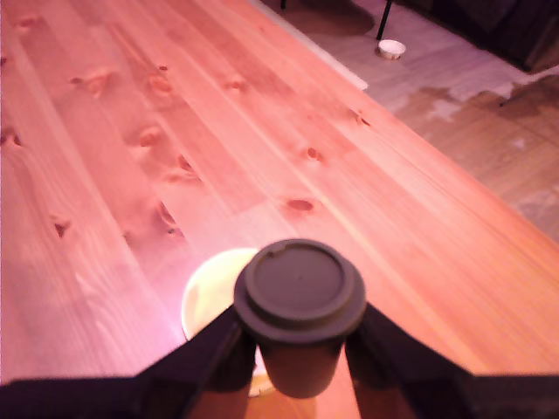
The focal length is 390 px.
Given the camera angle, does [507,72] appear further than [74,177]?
Yes

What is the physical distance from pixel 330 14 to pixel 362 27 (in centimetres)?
21.5

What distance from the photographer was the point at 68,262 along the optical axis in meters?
0.34

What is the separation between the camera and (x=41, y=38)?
549 millimetres

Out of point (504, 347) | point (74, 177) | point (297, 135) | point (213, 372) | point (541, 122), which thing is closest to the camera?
point (213, 372)

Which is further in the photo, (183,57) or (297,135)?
(183,57)

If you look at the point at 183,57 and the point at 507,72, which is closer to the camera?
the point at 183,57

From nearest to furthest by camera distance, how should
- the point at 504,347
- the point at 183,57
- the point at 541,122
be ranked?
the point at 504,347
the point at 183,57
the point at 541,122

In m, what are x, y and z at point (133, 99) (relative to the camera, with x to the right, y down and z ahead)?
(-0.182, -0.140, 0.485)

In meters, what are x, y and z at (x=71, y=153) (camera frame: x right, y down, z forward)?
(-0.222, -0.063, 0.416)

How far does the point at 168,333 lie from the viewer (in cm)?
30.7

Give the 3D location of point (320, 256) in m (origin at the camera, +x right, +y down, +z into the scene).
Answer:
(0.011, 0.012, 0.111)

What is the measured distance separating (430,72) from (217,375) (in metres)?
2.21

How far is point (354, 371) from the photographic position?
108 mm

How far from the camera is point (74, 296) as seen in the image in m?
0.32

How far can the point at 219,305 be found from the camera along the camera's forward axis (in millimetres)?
256

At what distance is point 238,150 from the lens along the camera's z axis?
44.5 centimetres

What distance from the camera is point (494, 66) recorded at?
83.29 inches

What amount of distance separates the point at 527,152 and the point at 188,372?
1.96 metres

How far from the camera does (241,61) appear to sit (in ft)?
1.85

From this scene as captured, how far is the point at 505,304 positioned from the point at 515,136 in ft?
5.51

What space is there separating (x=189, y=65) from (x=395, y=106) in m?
1.44

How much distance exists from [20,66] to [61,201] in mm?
250
